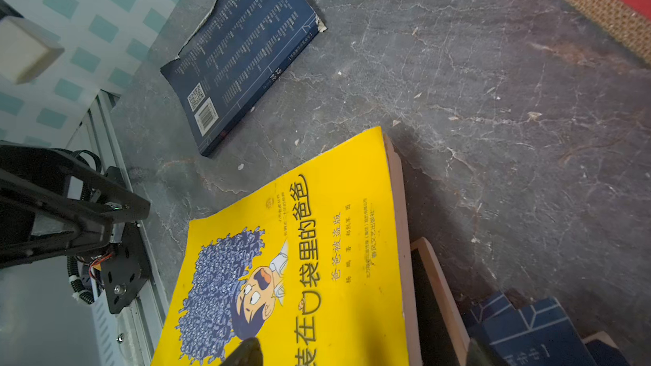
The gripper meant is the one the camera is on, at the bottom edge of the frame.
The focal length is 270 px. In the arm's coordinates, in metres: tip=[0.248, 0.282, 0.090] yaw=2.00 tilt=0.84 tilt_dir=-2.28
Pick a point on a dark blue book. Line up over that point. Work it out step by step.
Dark blue book: pixel (261, 24)
Going straight down, the gripper lands at: (387, 348)
Offset right in the picture ~ -0.154 m
Offset up in the picture ~ 0.276 m
Picture right, in the arm's axes = (cos(yaw), sin(yaw)) = (cos(2.00), sin(2.00)) = (-0.416, 0.909)
Picture up, in the arm's axes = (-sin(yaw), cos(yaw)) = (-0.909, -0.416)
Move = offset right * picture right + offset up * picture up = -0.154 * (-0.416, 0.909) + 0.276 * (-0.909, -0.416) = (-0.187, -0.255) m
New position = tip + move = (0.248, 0.282) + (-0.187, -0.255) = (0.061, 0.027) m
Distance to move = sqrt((-0.187)**2 + (-0.255)**2) = 0.316 m
Lined up before the move (within 0.02 m)? 0.316 >= 0.02, so no
